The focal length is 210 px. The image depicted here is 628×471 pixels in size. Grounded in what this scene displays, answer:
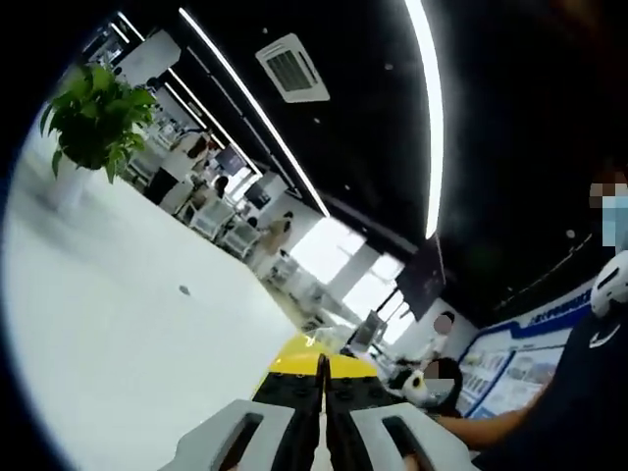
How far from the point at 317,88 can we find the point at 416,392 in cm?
248.6

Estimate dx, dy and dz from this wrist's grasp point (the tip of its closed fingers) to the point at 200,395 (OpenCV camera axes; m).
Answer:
(-0.211, 0.188, 0.125)

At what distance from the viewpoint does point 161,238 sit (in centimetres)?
57.5

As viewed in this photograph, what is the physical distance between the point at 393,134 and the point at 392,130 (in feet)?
0.199

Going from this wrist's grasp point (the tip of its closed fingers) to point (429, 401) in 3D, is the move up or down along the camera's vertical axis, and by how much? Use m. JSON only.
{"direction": "down", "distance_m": 0.223}

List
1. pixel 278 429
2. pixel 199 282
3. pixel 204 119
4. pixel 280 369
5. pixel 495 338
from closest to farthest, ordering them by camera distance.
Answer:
pixel 278 429 < pixel 280 369 < pixel 199 282 < pixel 495 338 < pixel 204 119

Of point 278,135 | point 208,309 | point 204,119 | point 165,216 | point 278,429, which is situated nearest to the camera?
point 278,429

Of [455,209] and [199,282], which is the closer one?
[199,282]

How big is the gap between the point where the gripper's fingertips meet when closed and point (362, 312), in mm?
4849

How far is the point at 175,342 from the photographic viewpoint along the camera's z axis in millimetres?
306

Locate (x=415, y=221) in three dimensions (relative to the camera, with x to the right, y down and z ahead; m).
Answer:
(1.686, -0.660, 3.587)

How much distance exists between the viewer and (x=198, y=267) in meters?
0.691

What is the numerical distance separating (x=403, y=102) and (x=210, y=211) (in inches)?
103.08

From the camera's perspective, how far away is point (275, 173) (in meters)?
6.178

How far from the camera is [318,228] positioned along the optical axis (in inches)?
241.35

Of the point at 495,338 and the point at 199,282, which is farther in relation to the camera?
the point at 495,338

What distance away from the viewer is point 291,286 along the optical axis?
200.05 inches

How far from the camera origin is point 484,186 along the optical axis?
177.8cm

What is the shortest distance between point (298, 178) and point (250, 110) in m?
2.536

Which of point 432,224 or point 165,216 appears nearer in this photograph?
point 165,216

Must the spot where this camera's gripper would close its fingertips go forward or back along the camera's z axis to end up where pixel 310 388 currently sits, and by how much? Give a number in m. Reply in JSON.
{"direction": "back", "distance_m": 0.050}

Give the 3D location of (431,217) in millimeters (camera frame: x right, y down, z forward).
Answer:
(1339, -497, 2352)

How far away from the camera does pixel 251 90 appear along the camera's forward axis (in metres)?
2.736

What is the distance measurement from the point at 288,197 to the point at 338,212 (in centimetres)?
209.8

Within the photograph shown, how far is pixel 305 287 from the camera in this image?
5.152m

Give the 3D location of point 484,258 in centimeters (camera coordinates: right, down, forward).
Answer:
(263.2, 2.9, 270.7)

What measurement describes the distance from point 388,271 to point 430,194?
10.563ft
